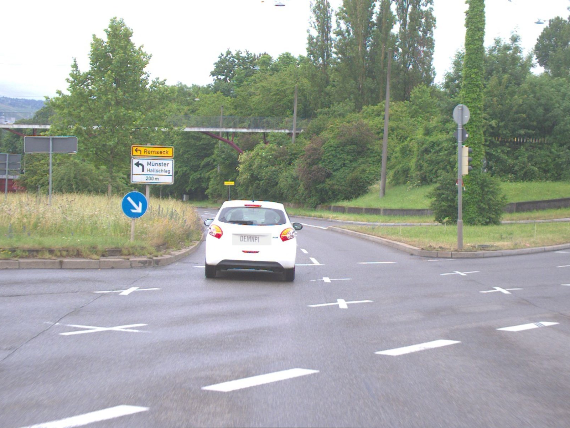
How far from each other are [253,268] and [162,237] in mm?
7113

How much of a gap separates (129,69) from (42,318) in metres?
51.3

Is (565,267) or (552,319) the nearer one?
(552,319)

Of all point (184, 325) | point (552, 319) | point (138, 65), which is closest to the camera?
point (184, 325)

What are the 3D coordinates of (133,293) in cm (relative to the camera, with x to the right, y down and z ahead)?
(-232, 121, 1864)

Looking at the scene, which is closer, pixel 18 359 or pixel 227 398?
pixel 227 398

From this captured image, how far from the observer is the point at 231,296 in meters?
19.0

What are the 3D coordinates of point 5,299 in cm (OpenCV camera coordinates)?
(-386, 116, 1680)

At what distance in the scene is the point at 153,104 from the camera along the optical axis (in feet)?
217

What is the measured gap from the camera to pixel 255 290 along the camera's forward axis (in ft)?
68.6

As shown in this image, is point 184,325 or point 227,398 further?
point 184,325

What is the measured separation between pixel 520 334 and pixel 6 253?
35.6 ft

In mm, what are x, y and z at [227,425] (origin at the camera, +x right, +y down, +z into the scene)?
(-390, 1414, 8237)

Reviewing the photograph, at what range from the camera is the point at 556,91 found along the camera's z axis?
78664 millimetres

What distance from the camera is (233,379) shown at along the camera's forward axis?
413 inches

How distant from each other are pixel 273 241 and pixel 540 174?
2318 inches

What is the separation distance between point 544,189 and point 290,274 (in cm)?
5271

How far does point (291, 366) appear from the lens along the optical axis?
11.4m

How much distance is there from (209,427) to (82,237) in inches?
743

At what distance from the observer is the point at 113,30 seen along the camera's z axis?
66.1 meters

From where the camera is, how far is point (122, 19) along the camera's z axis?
66.4 meters

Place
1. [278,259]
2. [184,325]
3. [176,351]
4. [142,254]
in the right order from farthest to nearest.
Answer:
[142,254] → [278,259] → [184,325] → [176,351]

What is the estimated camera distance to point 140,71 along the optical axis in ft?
215
